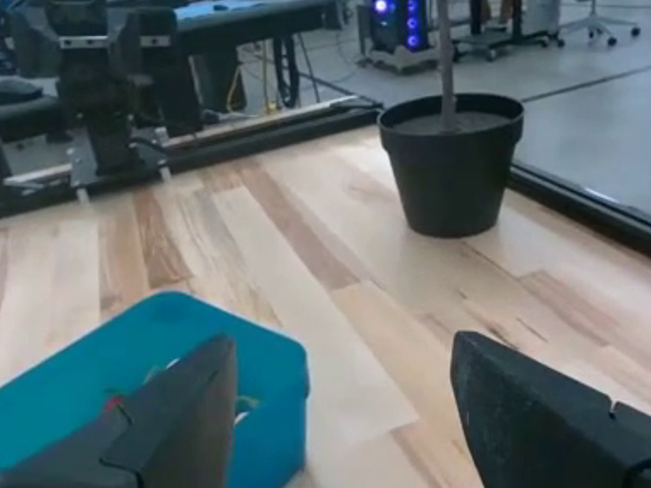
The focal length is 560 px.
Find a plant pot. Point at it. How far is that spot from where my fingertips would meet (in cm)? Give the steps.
Where the fingertips would meet: pixel (346, 351), depth ~ 10.9 cm
Plant pot: pixel (452, 165), depth ~ 45.2 cm
Forward = object depth - fingertip depth = 45.2 - 10.9 = 34.3 cm
Right of the fingertips ~ 11.9 cm
Down from the fingertips ~ -9.2 cm
Distance = sqrt(forward**2 + right**2 + down**2) = sqrt(34.3**2 + 11.9**2 + (-9.2)**2) = 37.5 cm
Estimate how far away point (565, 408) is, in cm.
7.2
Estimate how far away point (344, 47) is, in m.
5.043
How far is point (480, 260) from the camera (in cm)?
45.1
